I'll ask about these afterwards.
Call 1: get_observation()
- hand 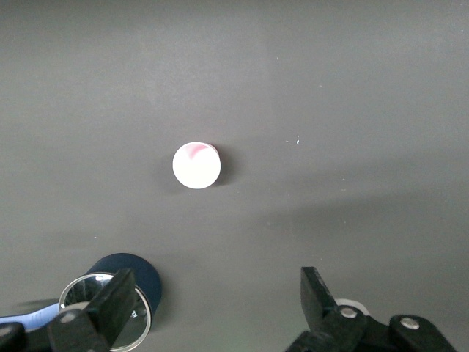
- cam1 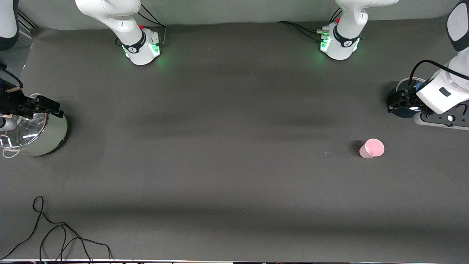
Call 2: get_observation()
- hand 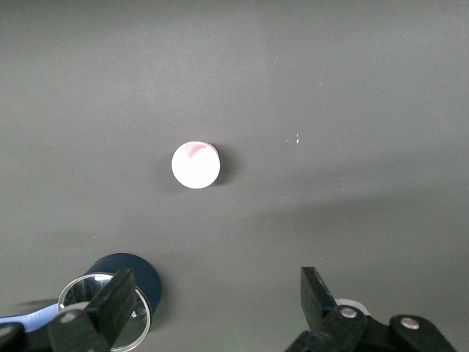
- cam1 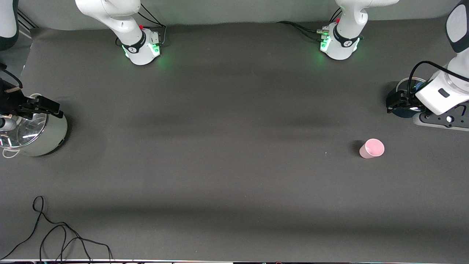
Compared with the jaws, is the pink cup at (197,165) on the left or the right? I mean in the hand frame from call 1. left
